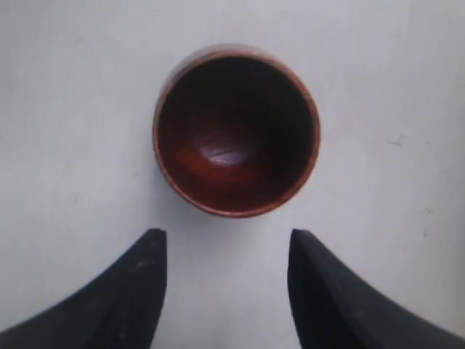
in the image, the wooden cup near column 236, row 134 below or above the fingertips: above
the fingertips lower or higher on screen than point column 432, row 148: lower
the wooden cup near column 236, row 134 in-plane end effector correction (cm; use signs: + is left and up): (-0.4, 1.4)
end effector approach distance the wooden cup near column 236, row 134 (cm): 9.3
